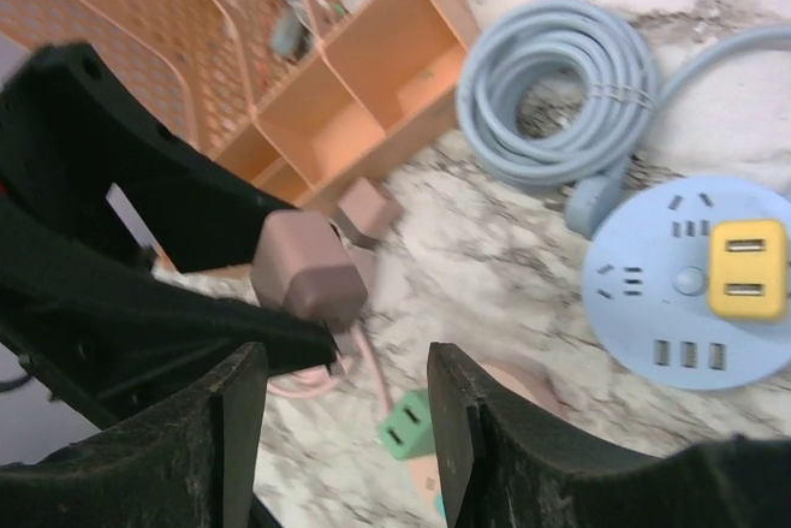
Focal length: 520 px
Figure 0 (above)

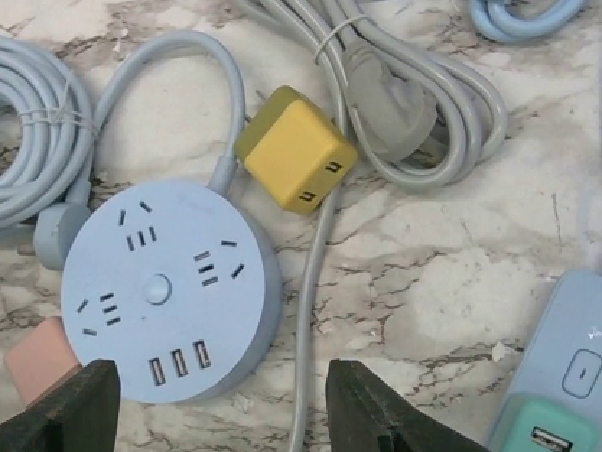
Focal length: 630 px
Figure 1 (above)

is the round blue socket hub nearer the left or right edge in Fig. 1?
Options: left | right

left

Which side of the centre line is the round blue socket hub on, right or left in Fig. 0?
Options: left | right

right

